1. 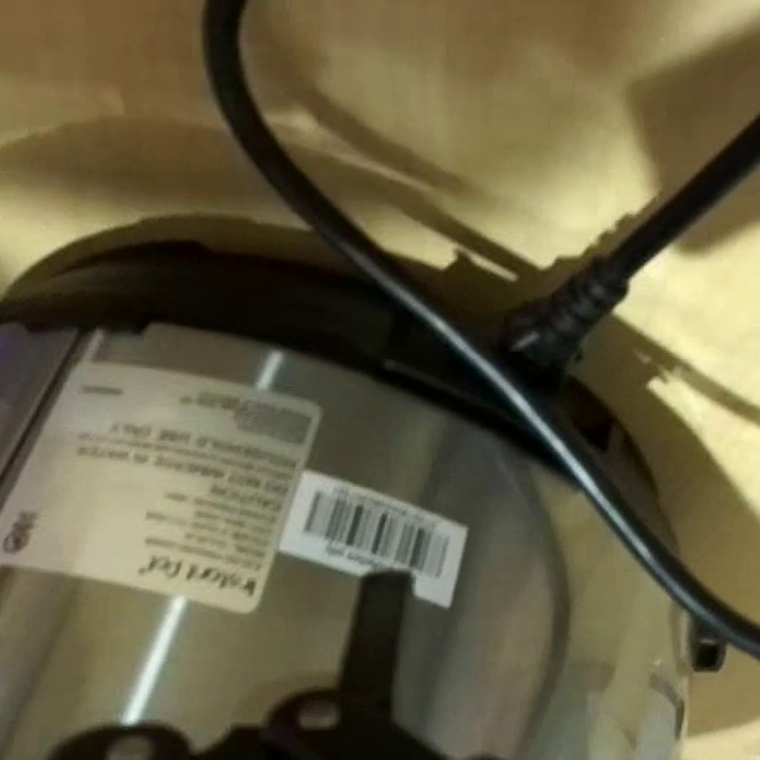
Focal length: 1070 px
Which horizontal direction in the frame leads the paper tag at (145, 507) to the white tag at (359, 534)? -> right
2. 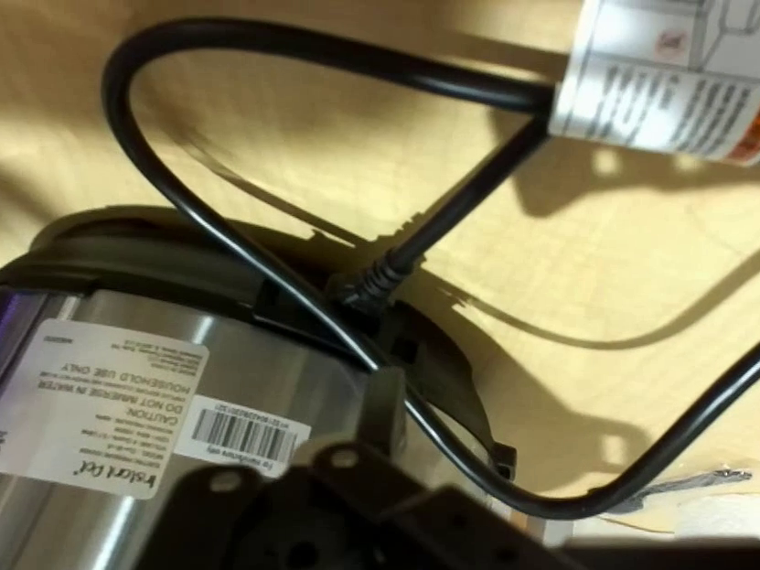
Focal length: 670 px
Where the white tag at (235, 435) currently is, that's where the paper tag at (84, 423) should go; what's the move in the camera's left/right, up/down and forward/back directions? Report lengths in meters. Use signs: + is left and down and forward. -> -0.045, 0.005, 0.009
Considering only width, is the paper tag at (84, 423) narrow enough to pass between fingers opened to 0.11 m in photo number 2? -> Yes.
